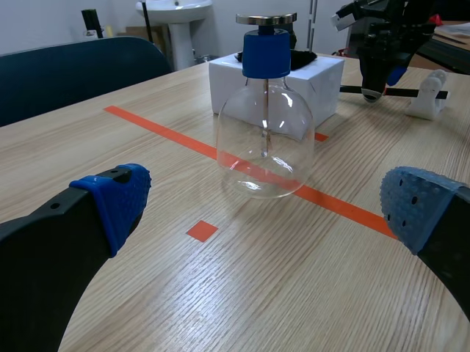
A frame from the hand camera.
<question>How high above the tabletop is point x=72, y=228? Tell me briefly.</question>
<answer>Its height is 4.9 inches.</answer>
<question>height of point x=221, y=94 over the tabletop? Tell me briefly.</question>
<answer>It's 1.4 inches up.</answer>
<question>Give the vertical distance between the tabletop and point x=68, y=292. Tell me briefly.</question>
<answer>It's 4.4 inches up.</answer>
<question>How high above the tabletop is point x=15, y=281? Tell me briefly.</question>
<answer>Its height is 5.1 inches.</answer>
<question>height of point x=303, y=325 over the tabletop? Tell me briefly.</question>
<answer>It's 0.0 inches up.</answer>
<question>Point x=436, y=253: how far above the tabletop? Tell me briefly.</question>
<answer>Its height is 4.4 inches.</answer>
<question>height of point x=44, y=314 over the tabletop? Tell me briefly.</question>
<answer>It's 4.5 inches up.</answer>
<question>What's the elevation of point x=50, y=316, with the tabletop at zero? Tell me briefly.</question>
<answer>It's 4.4 inches up.</answer>
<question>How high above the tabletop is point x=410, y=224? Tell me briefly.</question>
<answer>It's 4.5 inches up.</answer>
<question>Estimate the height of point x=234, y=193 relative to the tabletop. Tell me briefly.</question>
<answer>Its height is 0.0 inches.</answer>
